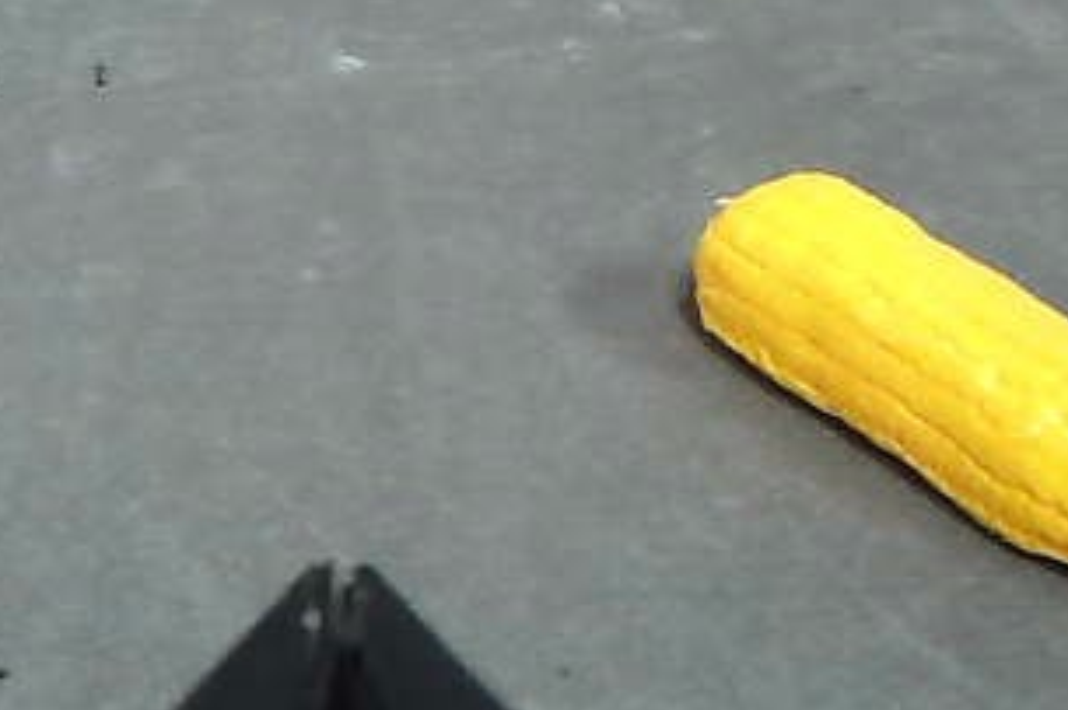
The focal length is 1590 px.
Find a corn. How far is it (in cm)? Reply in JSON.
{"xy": [999, 400], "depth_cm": 30.8}
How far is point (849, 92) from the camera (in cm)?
49.0
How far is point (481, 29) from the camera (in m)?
0.523
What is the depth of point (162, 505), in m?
0.319
